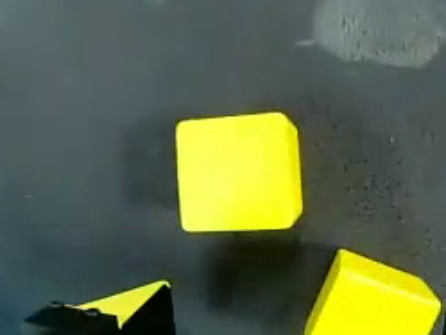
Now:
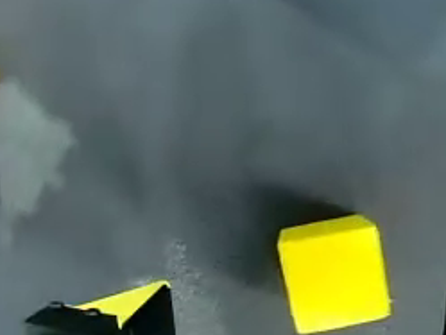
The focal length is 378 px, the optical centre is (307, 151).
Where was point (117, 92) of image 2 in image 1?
out of view
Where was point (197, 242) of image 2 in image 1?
out of view
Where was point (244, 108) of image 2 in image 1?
out of view
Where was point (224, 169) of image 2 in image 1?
out of view
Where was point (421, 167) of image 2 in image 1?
out of view
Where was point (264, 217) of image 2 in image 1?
out of view
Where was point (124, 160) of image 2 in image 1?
out of view
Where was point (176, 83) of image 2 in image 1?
out of view
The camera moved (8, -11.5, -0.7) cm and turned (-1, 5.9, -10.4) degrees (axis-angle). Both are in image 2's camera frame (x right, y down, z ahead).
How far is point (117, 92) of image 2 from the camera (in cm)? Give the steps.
Match in image 1: out of view, so can't triangulate
Depth ~ 13.8 cm
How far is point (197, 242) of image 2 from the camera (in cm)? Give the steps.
Match in image 1: out of view, so can't triangulate
Depth ~ 13.7 cm
